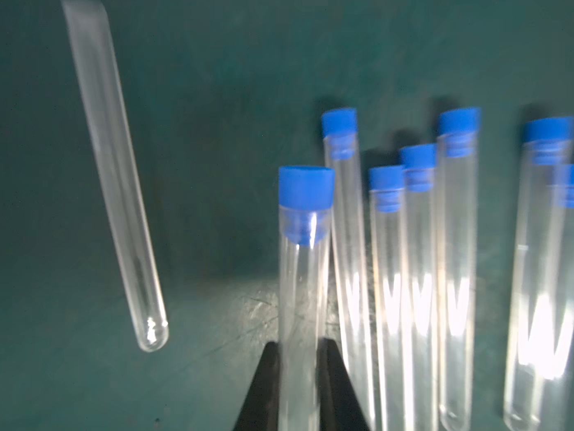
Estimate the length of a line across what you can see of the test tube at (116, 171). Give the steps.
True size ≈ 1.7 cm
Edges: (99, 175), (136, 167)
Apparent size = √((136 - 99)² + (175 - 167)²) = 38 px
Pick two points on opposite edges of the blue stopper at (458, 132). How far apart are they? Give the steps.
True size ≈ 1.7 cm
Edges: (439, 132), (477, 132)
Apparent size = 477 - 439 = 38 px
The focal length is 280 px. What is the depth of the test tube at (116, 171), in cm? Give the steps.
Depth = focal length × true size / apparent size = 280 × 1.7 / 38 = 12.5 cm
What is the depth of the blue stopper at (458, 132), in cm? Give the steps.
Depth = focal length × true size / apparent size = 280 × 1.7 / 38 = 12.5 cm
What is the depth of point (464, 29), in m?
0.129
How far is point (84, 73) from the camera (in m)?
0.123
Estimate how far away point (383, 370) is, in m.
0.145
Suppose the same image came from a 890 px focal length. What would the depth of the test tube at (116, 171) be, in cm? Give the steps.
Depth = focal length × true size / apparent size = 890 × 1.7 / 38 = 39.8 cm
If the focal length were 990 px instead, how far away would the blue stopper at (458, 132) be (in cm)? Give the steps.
Depth = focal length × true size / apparent size = 990 × 1.7 / 38 = 44.3 cm
